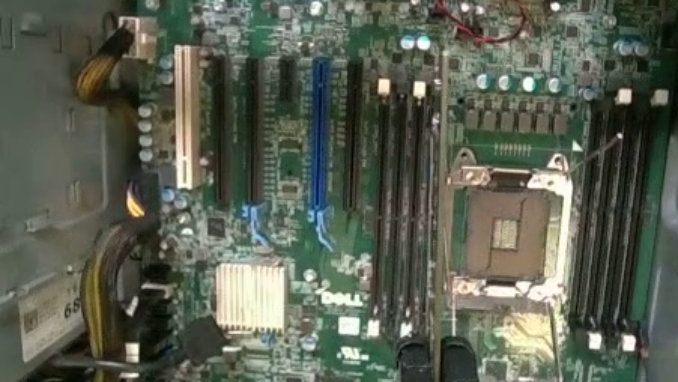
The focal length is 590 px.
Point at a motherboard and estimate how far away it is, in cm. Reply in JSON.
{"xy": [379, 176], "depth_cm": 36.3}
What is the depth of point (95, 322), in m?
0.31
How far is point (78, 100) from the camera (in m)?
0.32
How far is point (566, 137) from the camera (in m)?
0.35
